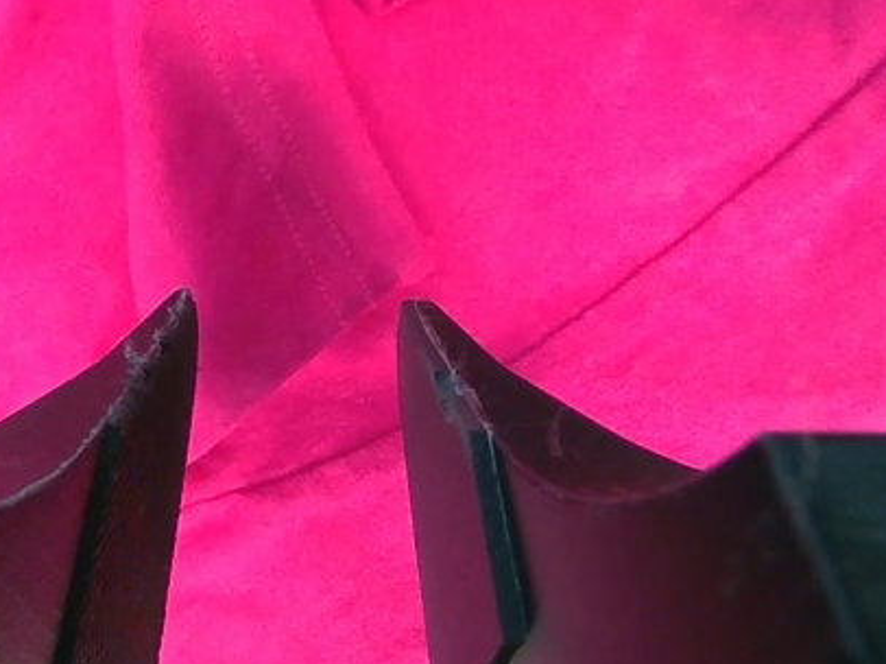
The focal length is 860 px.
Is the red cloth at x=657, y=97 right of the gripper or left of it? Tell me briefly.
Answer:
Right, as far as I can tell.
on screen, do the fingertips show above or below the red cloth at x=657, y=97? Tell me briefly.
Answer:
In the photo, the fingertips are below the red cloth at x=657, y=97.
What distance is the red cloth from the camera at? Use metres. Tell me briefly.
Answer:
Looks like 0.15 metres.
